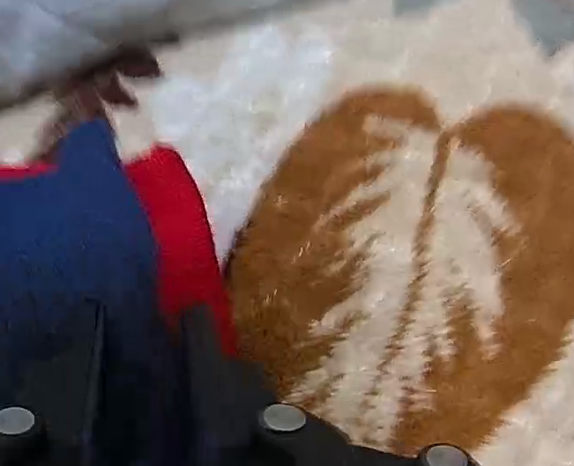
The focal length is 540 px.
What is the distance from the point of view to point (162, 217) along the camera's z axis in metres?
0.134

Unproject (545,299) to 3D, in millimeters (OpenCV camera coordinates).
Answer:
(74, 20, 140)

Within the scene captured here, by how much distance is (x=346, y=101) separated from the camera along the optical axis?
7.24 inches

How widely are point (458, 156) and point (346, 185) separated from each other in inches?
1.53

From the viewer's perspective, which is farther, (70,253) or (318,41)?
(318,41)

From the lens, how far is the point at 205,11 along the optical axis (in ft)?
0.654

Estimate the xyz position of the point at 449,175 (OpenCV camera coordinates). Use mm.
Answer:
(51, -16, 164)

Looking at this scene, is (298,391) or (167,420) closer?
(167,420)

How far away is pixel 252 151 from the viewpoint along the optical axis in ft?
0.584

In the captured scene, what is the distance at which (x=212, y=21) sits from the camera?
0.209m

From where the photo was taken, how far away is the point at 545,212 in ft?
0.504

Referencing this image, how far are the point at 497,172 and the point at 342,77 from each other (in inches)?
2.60

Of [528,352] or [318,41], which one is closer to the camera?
[528,352]

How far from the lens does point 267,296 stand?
0.149m

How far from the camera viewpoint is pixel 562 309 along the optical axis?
138 millimetres

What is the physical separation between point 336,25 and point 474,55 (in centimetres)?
5.7

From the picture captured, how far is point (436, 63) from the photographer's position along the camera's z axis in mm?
191

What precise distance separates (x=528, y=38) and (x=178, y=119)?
14.3 centimetres

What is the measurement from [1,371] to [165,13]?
145 mm

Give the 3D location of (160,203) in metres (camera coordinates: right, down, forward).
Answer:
(-0.032, -0.008, 0.136)

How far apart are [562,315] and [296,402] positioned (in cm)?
7.7

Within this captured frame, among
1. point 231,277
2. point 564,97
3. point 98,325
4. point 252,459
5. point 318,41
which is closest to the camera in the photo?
point 252,459

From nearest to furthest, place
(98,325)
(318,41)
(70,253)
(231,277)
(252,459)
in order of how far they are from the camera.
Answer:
1. (252,459)
2. (98,325)
3. (70,253)
4. (231,277)
5. (318,41)
